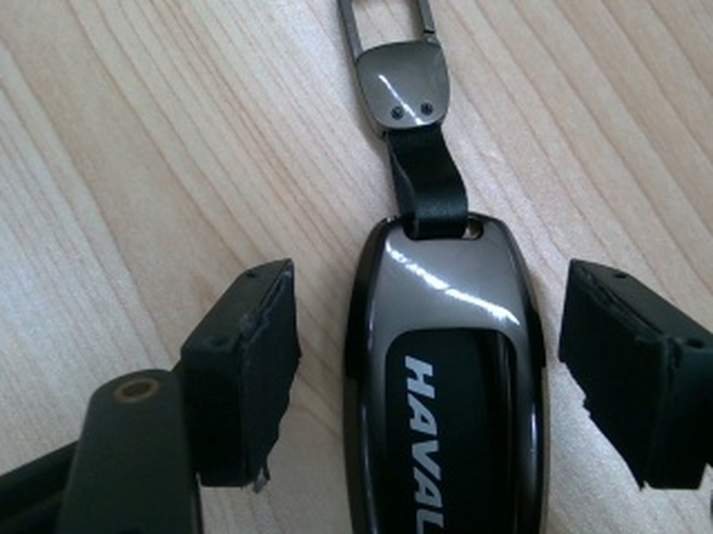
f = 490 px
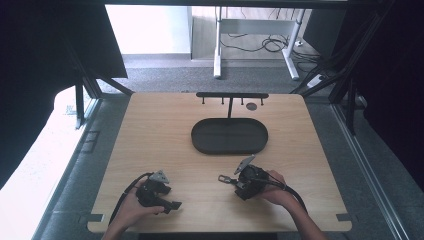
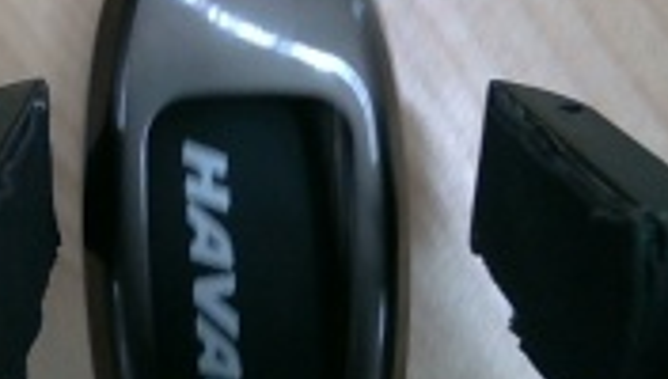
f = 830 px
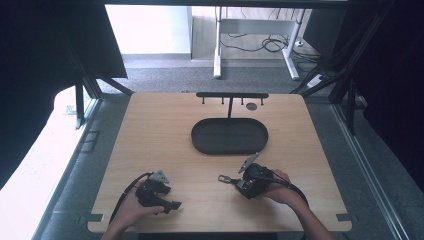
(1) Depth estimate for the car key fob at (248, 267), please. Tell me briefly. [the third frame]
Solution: Close to 10.8 centimeters.
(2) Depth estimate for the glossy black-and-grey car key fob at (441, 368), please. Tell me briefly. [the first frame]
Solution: Approximately 9.8 centimeters.
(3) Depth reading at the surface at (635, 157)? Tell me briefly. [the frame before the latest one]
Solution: Approximately 8.4 centimeters.
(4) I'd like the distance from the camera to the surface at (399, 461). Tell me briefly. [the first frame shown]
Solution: Looks like 9.7 centimeters.
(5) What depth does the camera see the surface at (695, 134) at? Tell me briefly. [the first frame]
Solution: Estimated at 11.5 centimeters.
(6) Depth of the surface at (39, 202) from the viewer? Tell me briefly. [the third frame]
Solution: Close to 9.3 centimeters.
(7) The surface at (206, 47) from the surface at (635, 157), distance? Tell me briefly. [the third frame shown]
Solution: About 4.9 centimeters apart.
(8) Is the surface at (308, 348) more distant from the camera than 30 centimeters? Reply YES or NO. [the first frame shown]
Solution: NO
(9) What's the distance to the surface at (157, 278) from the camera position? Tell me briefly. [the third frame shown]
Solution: Maybe 10.4 centimeters.
